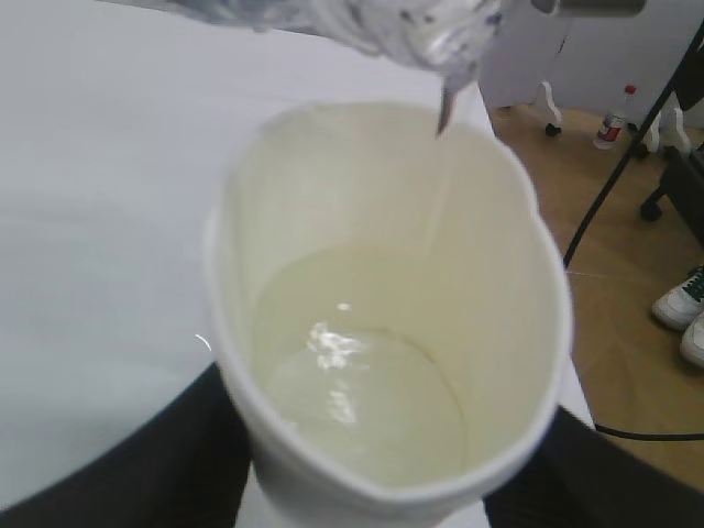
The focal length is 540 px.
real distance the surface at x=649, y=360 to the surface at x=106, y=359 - 1.214 m.
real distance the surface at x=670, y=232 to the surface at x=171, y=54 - 1.521 m.
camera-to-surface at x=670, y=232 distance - 1.533 m.
